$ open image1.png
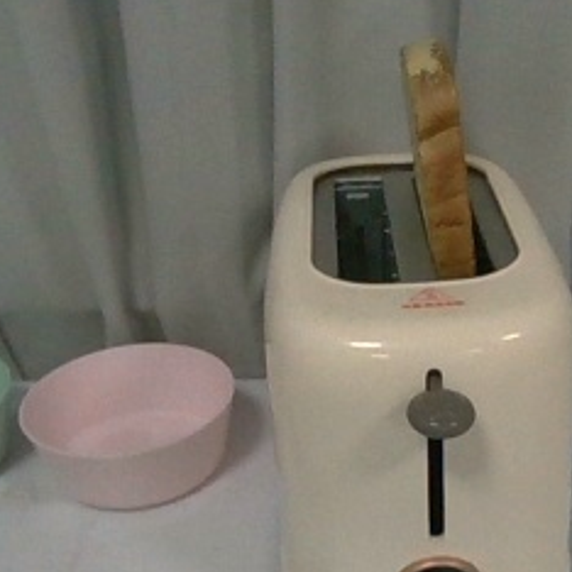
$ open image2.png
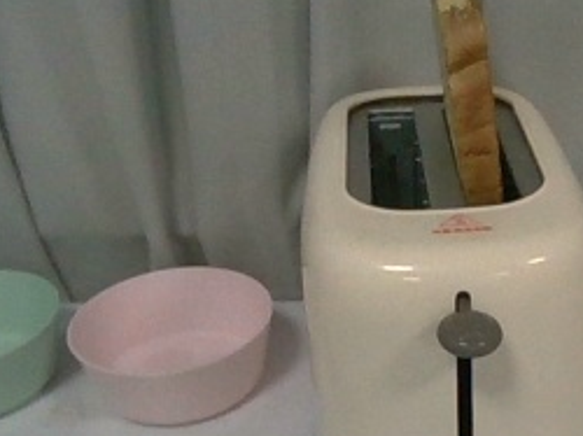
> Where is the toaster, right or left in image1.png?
right
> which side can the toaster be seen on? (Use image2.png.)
right
